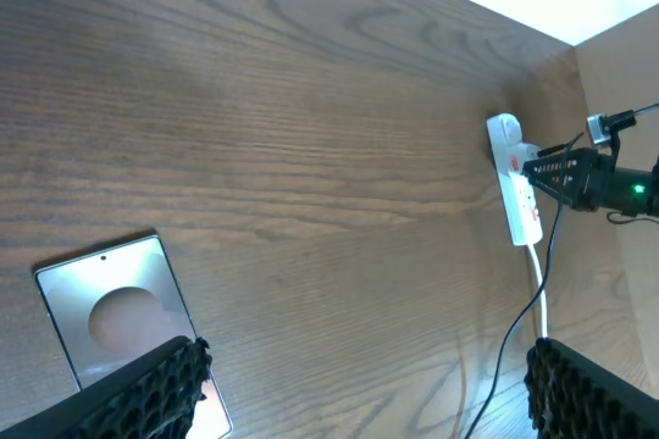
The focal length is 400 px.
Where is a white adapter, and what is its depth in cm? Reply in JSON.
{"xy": [513, 153], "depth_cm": 58.8}
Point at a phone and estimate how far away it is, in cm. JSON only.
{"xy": [109, 290], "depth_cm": 27.1}
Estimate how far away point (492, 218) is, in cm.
59.1
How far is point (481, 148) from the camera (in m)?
0.61
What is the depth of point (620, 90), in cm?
86.2
